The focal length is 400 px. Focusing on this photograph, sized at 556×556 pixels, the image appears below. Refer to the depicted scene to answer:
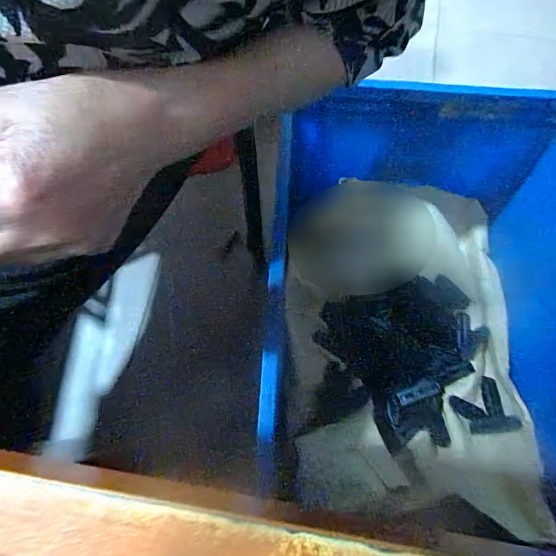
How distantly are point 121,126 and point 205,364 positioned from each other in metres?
0.563

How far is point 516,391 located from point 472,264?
22.5cm

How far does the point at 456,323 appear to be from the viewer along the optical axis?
0.690 m

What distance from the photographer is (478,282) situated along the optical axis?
71.2cm

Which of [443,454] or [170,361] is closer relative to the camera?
[443,454]

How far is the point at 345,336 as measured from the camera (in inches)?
26.93

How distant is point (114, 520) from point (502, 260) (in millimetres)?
747

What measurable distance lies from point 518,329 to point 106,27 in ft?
2.339

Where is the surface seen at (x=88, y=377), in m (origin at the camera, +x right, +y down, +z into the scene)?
(-0.329, 0.173, 0.695)

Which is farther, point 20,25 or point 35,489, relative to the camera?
point 20,25

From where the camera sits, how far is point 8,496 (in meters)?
0.102

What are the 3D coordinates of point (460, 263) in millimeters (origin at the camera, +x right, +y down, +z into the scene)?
(334, -26, 733)

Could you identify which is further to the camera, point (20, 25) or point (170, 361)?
point (170, 361)

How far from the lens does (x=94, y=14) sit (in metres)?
0.170

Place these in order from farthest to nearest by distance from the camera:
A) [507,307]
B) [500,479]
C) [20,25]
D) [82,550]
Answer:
[507,307] > [500,479] > [20,25] > [82,550]

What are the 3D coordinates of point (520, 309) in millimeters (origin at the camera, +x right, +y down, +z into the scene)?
(402, 52, 663)

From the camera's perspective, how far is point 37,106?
0.180m

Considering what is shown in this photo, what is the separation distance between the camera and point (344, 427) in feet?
2.050

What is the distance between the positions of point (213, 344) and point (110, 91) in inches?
22.22

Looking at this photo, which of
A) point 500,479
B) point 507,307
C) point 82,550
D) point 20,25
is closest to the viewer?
point 82,550

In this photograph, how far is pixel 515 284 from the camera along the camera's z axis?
26.47 inches

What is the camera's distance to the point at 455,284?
709 millimetres

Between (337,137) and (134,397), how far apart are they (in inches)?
21.63
